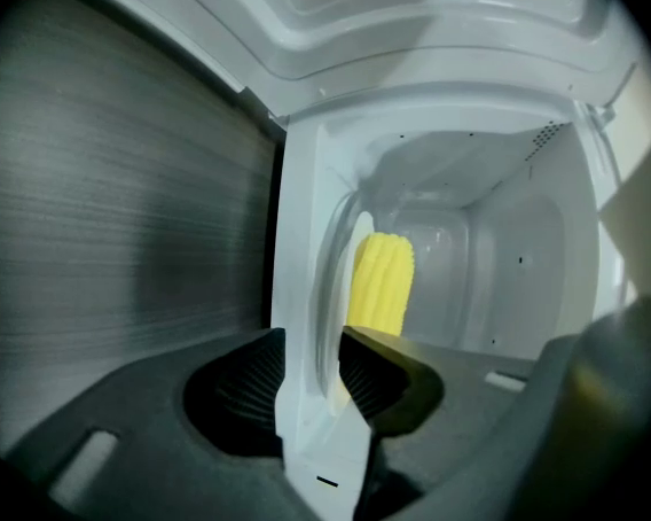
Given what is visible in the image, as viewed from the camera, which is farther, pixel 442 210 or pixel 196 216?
pixel 442 210

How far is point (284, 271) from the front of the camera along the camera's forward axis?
0.335 feet

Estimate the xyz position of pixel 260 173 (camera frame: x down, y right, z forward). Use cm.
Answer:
(-6.1, -4.5, 10.7)

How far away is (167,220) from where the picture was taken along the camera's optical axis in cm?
6.1

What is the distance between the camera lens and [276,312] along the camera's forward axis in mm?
105

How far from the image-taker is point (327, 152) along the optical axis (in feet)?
0.35

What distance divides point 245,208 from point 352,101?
9.6cm

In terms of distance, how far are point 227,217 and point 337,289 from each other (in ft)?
0.26

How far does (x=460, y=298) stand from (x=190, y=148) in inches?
15.31

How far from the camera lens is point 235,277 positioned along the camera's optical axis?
0.10 meters

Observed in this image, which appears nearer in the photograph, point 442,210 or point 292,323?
point 292,323

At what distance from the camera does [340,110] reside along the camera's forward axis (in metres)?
0.09

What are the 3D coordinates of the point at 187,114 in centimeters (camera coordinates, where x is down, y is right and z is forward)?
(-7.3, -6.9, 5.4)

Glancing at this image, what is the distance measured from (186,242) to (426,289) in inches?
13.71

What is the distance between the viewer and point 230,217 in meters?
0.09

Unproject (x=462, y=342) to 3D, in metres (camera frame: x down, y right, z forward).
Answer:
(0.144, 0.236, 0.245)

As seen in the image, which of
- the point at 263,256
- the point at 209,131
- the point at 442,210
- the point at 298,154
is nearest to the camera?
the point at 209,131

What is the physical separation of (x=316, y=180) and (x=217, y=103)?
0.255ft

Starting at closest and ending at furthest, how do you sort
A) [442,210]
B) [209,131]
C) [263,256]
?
[209,131] < [263,256] < [442,210]

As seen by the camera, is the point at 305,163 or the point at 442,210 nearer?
the point at 305,163

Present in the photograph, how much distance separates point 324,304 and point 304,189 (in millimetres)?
71

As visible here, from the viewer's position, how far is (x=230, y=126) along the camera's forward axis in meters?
0.08

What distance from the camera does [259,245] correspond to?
118 millimetres
